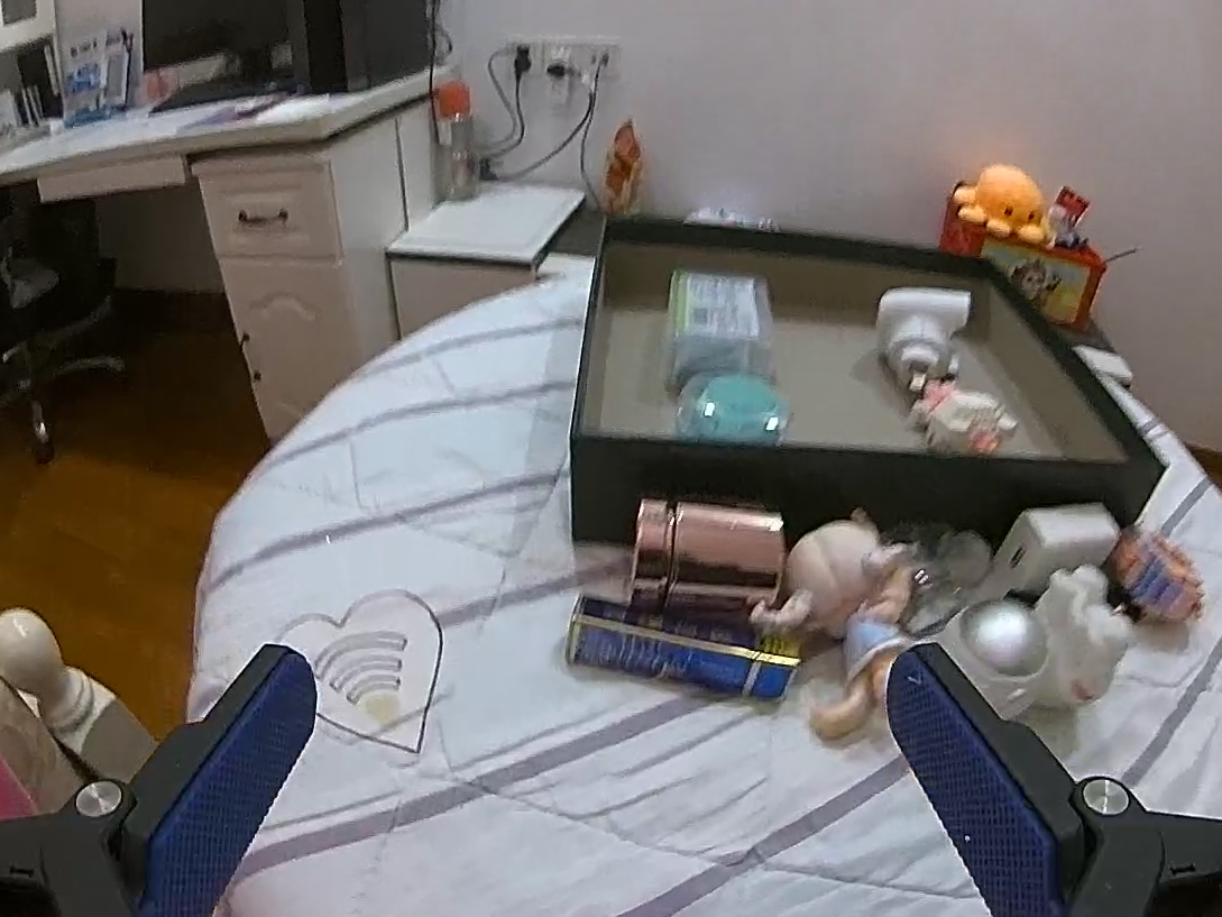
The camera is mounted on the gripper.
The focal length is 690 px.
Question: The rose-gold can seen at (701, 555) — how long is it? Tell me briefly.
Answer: 5cm or so.

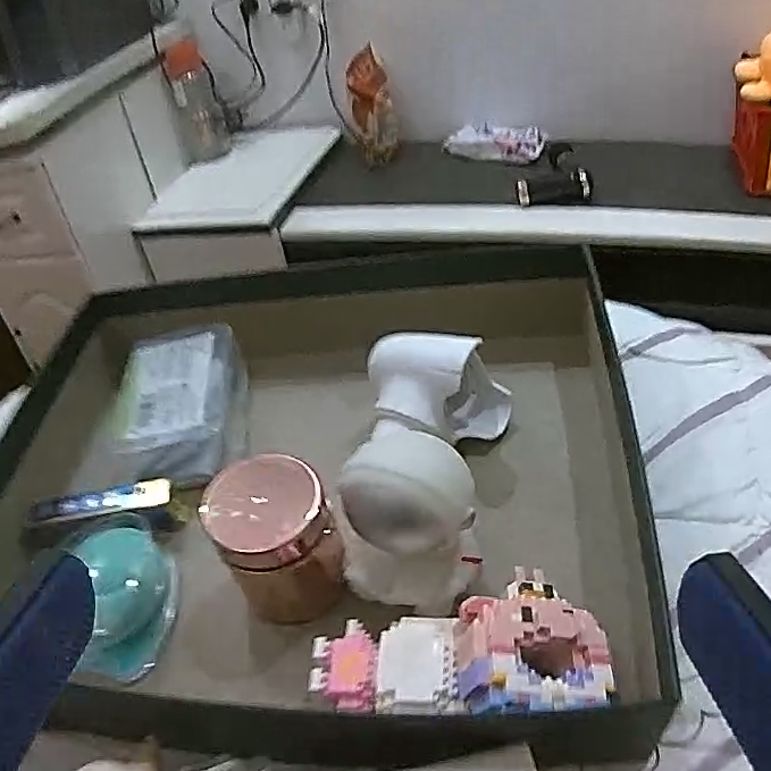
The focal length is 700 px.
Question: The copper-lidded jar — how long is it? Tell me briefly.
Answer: 7cm or so.

